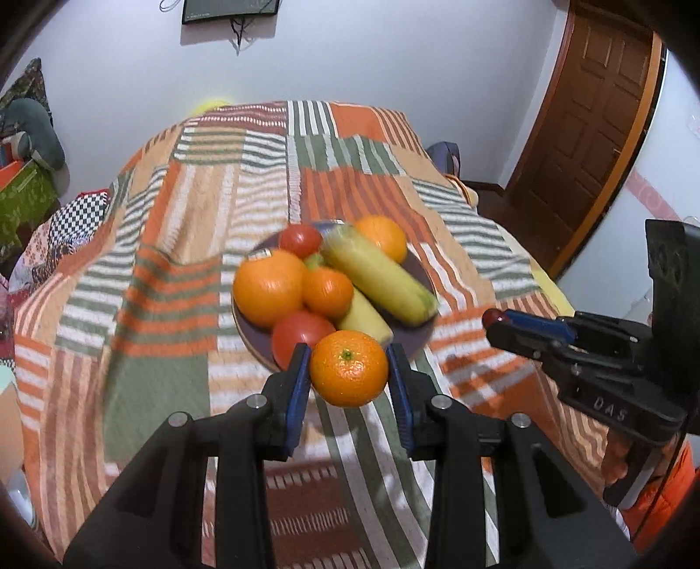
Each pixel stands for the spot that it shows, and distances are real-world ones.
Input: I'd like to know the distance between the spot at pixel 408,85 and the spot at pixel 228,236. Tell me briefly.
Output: About 139.6 cm apart.
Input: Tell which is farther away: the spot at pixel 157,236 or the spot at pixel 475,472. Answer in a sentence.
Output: The spot at pixel 157,236 is the more distant one.
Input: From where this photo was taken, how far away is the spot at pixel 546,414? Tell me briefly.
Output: Around 19.4 cm.
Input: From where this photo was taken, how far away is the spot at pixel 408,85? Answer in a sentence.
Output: The depth is 114.2 cm.
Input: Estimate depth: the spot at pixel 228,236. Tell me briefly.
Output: Looks like 28.7 cm.
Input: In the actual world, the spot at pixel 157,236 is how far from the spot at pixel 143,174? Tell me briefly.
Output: approx 22.8 cm
